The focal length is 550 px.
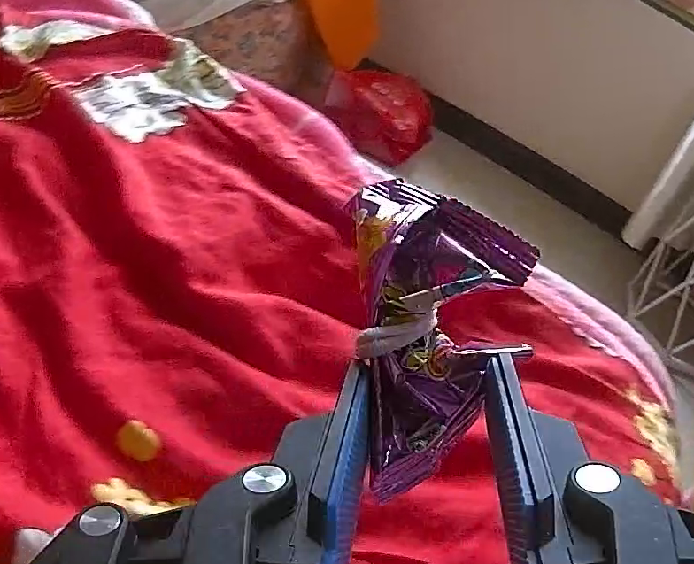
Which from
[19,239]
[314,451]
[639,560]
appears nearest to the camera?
[639,560]

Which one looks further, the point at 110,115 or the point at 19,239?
the point at 110,115

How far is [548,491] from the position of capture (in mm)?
72

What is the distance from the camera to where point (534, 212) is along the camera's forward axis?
1.449 meters

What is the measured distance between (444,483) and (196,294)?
154 millimetres

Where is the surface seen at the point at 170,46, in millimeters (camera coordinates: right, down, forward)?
(-178, -223, 476)

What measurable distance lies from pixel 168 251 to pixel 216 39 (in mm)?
1153

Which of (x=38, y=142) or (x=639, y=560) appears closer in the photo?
(x=639, y=560)

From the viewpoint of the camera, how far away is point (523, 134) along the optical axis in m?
1.514

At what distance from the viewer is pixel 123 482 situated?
0.201m

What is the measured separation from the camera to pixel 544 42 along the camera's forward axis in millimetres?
1329

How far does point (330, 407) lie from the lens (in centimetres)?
25.5

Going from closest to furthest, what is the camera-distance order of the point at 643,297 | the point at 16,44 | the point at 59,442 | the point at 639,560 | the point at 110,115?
the point at 639,560 → the point at 59,442 → the point at 110,115 → the point at 16,44 → the point at 643,297

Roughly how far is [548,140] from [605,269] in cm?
42.3

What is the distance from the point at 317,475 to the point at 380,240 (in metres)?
0.062

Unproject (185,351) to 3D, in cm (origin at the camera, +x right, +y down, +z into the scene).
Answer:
(-7.9, 3.4, 25.7)

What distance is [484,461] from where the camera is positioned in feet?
0.841

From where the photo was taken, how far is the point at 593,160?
1423 millimetres

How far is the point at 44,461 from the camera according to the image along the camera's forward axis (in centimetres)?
19.0

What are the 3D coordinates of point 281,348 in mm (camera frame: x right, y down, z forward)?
(-33, 33, 273)

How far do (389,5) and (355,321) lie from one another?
4.945ft

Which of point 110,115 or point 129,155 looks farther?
point 110,115

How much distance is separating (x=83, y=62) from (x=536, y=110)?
133.2 centimetres
